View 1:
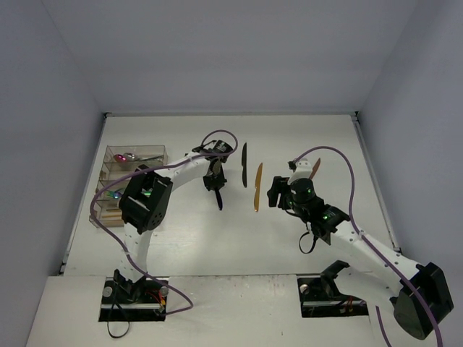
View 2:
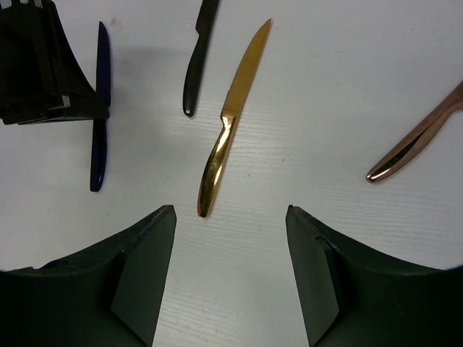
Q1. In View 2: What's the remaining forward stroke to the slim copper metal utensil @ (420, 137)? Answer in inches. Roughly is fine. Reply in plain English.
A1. The gripper's remaining advance to be level with the slim copper metal utensil @ (420, 137) is 4 inches.

